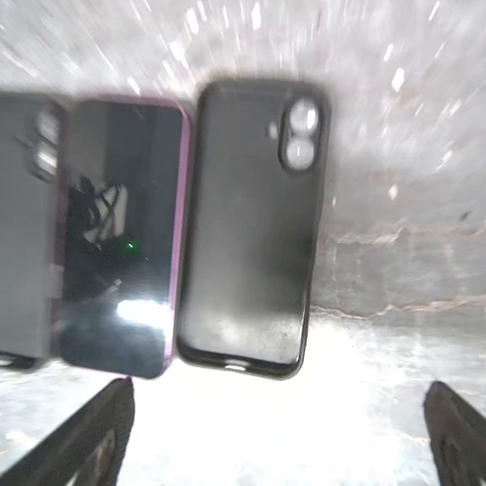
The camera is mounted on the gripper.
In the camera view, which side of the purple-edged phone, left or right, faces toward the gripper? Answer: right
To centre the purple-edged phone in view, should the wrist camera pan left or right? Answer: left
